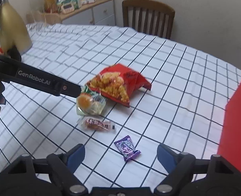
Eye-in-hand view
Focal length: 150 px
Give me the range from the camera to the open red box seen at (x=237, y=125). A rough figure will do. Roughly 17 cm
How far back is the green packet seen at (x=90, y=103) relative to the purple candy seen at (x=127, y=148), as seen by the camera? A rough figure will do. Roughly 4 cm
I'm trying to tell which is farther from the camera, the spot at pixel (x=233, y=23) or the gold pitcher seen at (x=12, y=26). The spot at pixel (x=233, y=23)
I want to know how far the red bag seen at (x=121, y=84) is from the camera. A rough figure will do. Roughly 25 cm
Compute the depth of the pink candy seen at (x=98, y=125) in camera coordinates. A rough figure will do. Roughly 25 cm
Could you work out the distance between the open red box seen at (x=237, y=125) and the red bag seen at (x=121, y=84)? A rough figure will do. Roughly 21 cm
